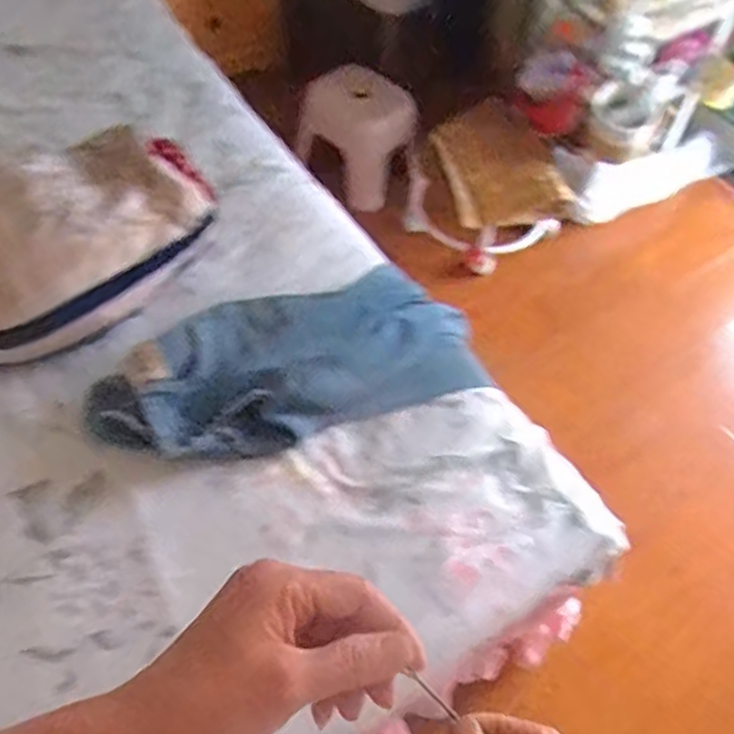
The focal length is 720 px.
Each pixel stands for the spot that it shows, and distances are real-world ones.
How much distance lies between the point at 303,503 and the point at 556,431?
0.957m

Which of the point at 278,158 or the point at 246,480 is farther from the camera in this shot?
the point at 278,158

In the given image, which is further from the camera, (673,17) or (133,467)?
(673,17)

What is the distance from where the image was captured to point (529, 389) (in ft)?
5.908

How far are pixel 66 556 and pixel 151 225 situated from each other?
0.478 metres

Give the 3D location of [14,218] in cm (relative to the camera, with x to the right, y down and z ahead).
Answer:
(-47.9, -20.2, 97.9)

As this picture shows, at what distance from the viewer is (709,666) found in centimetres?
135.7

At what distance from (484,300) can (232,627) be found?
1.696 m

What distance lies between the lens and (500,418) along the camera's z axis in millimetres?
1038

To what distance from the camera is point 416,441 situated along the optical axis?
994 millimetres

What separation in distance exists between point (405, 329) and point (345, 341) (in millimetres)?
94

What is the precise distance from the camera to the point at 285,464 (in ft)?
3.167

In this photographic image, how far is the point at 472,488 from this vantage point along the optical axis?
971mm

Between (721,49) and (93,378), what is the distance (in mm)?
1692

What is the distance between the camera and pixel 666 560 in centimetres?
152.0

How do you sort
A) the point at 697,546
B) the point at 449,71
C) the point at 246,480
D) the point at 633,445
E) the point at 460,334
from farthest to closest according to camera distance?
the point at 449,71
the point at 633,445
the point at 697,546
the point at 460,334
the point at 246,480

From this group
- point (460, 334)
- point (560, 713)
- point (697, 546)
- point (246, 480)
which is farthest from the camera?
point (697, 546)

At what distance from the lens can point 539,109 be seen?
185.2cm

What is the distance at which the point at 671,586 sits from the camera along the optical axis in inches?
58.27

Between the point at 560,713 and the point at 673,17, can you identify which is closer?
the point at 560,713

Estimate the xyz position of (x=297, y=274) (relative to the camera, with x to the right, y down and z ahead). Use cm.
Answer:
(-11.7, -15.5, 120.6)

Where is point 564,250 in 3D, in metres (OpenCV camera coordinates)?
(0.583, -0.344, 2.121)

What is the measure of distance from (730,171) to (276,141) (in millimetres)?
1587
